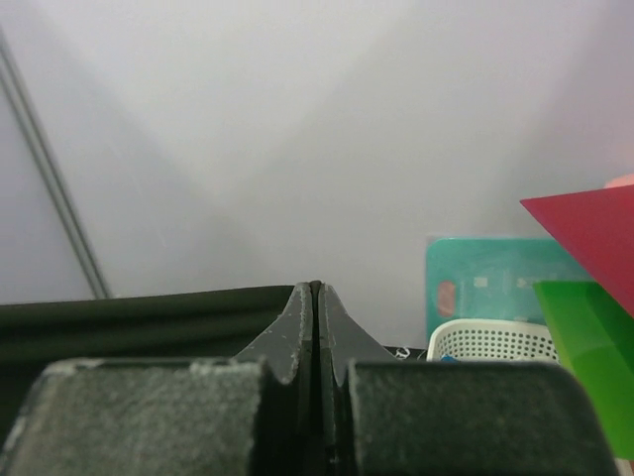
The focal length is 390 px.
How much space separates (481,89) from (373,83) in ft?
0.520

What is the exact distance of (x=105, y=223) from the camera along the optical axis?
2.926 feet

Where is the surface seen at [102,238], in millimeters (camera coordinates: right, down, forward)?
(-519, -9, 915)

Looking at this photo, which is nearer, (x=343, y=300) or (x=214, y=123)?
(x=214, y=123)

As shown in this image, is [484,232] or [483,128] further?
[484,232]

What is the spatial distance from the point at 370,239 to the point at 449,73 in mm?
300

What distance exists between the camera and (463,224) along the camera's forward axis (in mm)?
654

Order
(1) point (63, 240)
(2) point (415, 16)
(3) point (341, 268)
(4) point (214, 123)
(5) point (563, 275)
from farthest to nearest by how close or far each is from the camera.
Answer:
(1) point (63, 240)
(3) point (341, 268)
(4) point (214, 123)
(5) point (563, 275)
(2) point (415, 16)

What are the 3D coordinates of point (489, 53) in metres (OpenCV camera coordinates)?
(0.236, -0.264, 0.538)

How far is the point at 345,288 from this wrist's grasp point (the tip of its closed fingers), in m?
0.636

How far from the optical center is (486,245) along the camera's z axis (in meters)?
0.656

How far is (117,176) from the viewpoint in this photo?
0.820m

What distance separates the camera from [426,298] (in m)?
0.735

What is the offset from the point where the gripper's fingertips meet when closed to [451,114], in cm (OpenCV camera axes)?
(19.9, -21.3, 43.7)

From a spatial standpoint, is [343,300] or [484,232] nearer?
[484,232]

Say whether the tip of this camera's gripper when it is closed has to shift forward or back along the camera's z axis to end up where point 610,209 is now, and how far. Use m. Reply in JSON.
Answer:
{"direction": "forward", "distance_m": 0.297}

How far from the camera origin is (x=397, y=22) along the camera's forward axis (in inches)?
21.79

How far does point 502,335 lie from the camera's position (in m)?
0.706

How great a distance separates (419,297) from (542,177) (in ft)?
0.975

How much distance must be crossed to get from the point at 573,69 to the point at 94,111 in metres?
0.831

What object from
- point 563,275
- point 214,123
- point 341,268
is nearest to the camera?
point 563,275

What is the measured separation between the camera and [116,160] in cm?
80.3

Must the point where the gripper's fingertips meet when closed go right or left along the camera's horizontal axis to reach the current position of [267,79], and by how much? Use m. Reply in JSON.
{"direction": "left", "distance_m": 0.086}

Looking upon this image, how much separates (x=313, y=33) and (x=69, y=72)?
50.0 cm

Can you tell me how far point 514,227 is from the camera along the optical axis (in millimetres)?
631

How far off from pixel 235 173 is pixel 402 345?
0.691m

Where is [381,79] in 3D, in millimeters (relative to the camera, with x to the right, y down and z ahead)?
(93, -249, 593)
